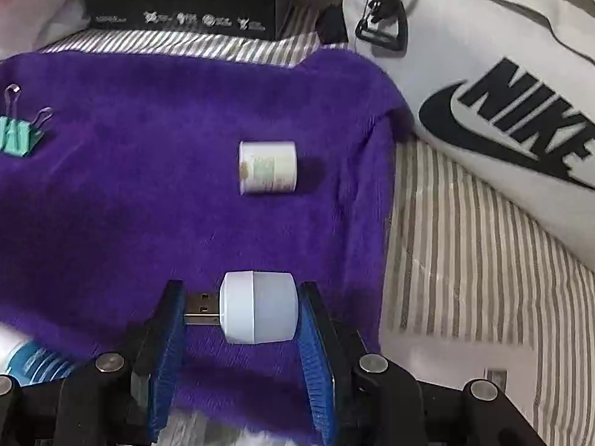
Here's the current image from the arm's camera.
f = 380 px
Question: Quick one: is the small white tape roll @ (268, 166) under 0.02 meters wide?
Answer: nope

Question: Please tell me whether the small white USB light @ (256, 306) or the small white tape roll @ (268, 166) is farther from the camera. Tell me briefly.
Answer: It would be the small white tape roll.

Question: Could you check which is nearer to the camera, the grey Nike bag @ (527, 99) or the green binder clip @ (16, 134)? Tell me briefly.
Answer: The grey Nike bag is nearer the lens.

